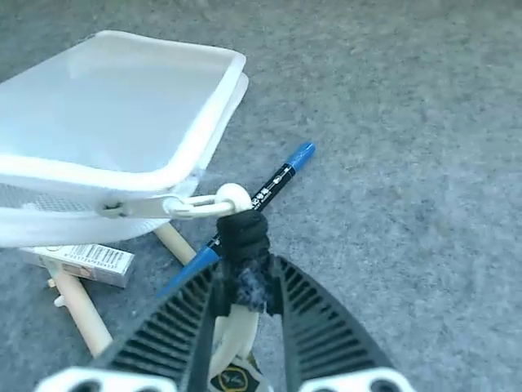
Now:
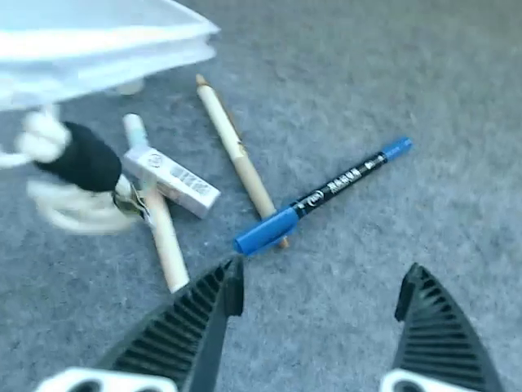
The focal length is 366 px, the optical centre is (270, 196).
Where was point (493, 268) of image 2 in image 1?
[423, 243]
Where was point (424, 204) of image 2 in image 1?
[343, 201]
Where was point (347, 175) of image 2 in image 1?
[258, 196]
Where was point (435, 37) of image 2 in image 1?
[312, 40]
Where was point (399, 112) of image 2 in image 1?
[295, 120]
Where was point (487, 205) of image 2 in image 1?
[402, 183]
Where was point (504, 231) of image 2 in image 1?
[425, 203]
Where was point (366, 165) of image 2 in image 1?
[274, 181]
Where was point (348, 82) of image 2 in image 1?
[240, 106]
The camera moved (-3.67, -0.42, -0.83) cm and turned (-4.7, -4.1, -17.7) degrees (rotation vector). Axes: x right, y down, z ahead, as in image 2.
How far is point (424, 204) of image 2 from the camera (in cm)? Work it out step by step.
Match in image 1: (343, 201)
Lens distortion: small
With the camera's turn undone = (343, 201) rotated by (4.7, 4.1, 17.7) degrees = (370, 198)
Parallax in x = 370 - 424 = -54 px
Pixels from centre = 370 - 270 = 100 px
Depth = (focal length * move right - pixels from centre * move ahead) / parallax = (366 * (-3.67) - 100 * (-0.83)) / (-54) = (-1343.22 - (-83)) / (-54) = -1260.22 / (-54) = 23.3 cm
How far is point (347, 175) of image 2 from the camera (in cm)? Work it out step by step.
Match in image 1: (258, 196)
Lens distortion: small
With the camera's turn undone = (258, 196) rotated by (4.7, 4.1, 17.7) degrees = (289, 167)
Parallax in x = 289 - 347 = -58 px
Pixels from centre = 289 - 270 = 19 px
Depth = (focal length * move right - pixels from centre * move ahead) / parallax = (366 * (-3.67) - 19 * (-0.83)) / (-58) = (-1343.22 - (-15.77)) / (-58) = -1327.45 / (-58) = 22.9 cm
